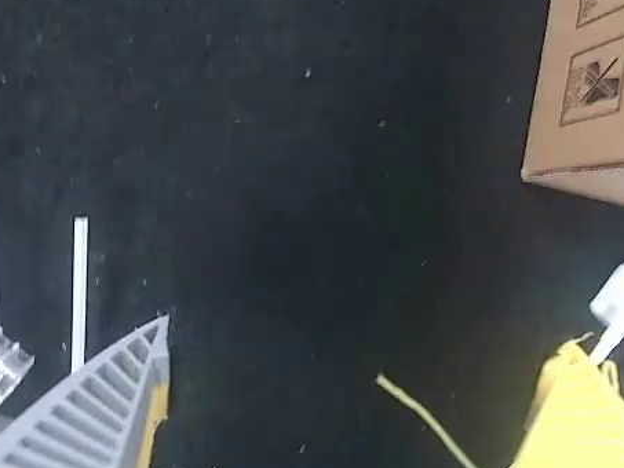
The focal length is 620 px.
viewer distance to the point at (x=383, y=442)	210mm
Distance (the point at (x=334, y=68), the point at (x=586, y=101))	79mm
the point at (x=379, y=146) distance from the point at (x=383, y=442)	99mm
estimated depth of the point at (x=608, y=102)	197mm
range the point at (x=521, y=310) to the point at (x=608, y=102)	73mm
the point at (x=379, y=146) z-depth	213mm
